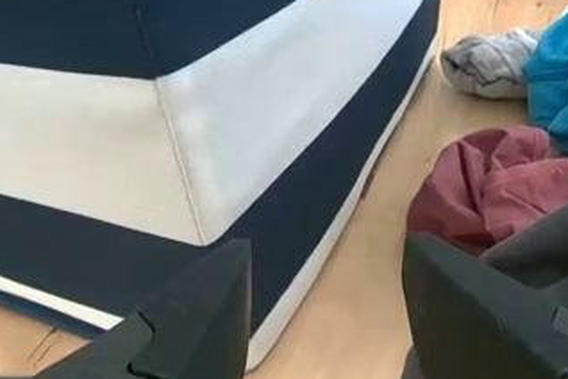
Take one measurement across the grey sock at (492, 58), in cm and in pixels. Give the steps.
Physical size: about 4.4 cm
Endpoints: (492, 36), (492, 97)
Size in the image = 97 - 36 = 61 px
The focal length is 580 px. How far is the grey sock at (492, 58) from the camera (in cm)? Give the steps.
Distance from the camera = focal length * physical size / size in the image = 580 * 4.4 / 61 = 41.8 cm
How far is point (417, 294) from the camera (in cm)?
9.7
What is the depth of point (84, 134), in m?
0.19
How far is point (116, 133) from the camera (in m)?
0.18
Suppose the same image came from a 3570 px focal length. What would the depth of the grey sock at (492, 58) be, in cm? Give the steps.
Distance from the camera = focal length * physical size / size in the image = 3570 * 4.4 / 61 = 257.5 cm
